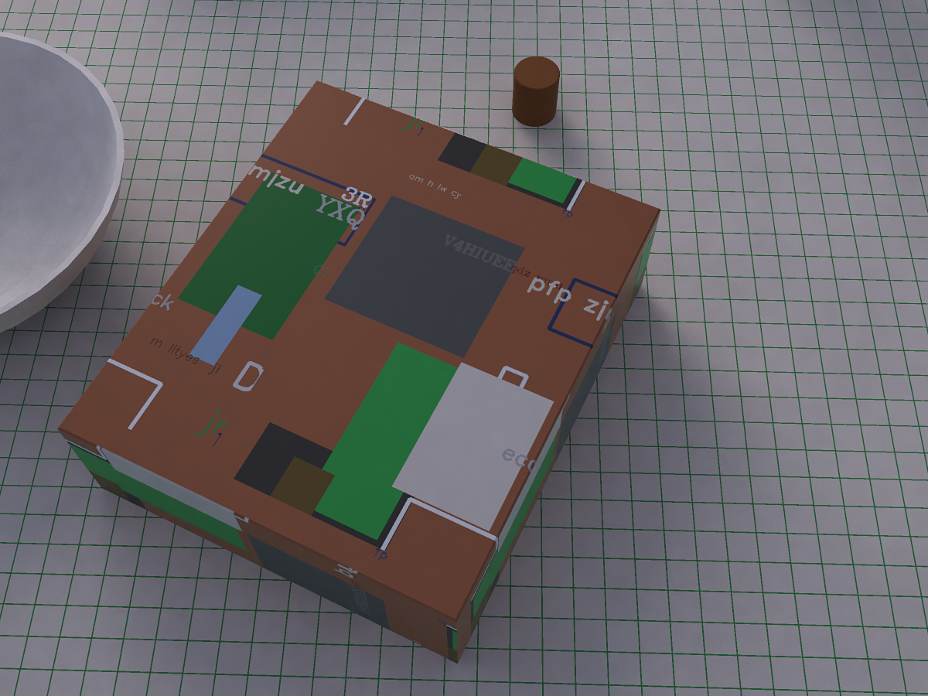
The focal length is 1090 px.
When you look at this photo, can you tell me which of the two, the point at [554, 364] or the cylinder seen at [535, 91], is positioned farther away from the camera that took it? Reply in plain English.
The cylinder seen at [535, 91] is the more distant one.
Is the gap between the camera and the point at [353, 281] smaller than 80 centimeters? Return a boolean.
true
What distance is the box seen at [370, 362] from the camera at? Reply in plain English.
It's 42.7 centimeters away.
